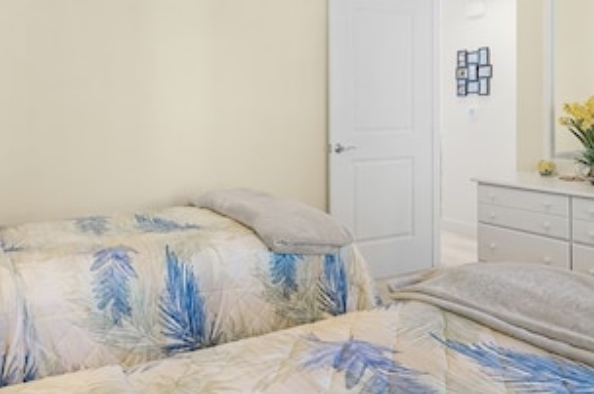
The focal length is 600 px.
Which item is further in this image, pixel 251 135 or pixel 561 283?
pixel 251 135

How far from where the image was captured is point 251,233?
8.85 ft

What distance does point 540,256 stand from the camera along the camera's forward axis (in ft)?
9.28

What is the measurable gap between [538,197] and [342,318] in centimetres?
159

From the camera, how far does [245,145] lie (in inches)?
152

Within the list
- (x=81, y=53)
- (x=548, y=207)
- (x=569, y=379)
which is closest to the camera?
(x=569, y=379)

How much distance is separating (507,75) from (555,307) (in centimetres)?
419

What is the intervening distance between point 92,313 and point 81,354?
0.44 ft

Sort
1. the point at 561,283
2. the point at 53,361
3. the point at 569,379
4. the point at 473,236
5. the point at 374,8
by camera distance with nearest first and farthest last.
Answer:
the point at 569,379 → the point at 561,283 → the point at 53,361 → the point at 374,8 → the point at 473,236

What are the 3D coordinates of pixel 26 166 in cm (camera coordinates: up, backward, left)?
(18, -332, 141)

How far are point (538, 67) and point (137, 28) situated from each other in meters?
2.32

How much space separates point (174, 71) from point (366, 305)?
1.85m

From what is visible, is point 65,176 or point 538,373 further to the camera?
point 65,176

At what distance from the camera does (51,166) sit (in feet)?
11.1

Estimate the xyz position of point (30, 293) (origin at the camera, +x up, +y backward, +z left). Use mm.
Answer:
(-312, -2198, 892)

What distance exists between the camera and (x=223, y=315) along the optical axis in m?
2.45

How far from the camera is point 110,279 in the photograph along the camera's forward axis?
7.68 feet

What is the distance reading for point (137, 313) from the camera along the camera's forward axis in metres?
2.33

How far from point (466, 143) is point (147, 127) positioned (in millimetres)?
3321

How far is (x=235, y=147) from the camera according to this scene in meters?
3.83

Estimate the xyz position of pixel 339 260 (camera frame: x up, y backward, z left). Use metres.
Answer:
(-0.26, -2.65, -0.19)

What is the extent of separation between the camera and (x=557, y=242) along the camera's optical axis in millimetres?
2741
